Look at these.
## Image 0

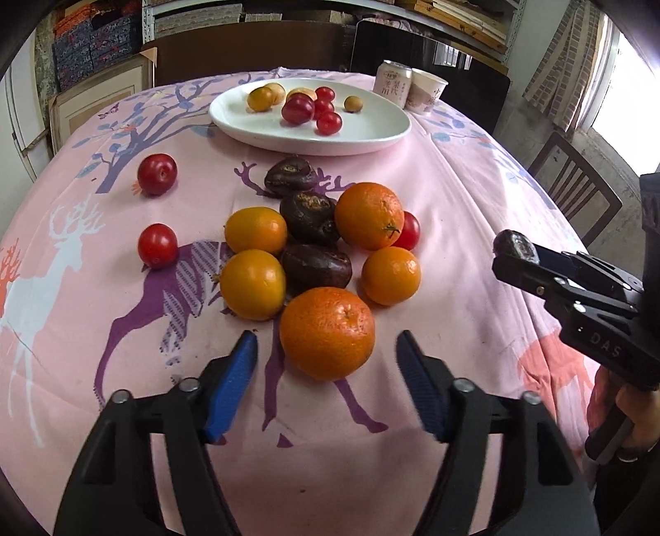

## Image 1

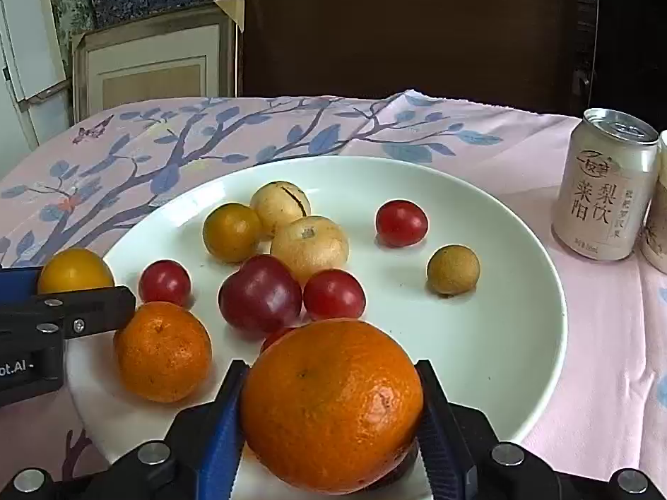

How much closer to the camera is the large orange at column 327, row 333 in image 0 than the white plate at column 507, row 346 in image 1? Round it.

9 cm

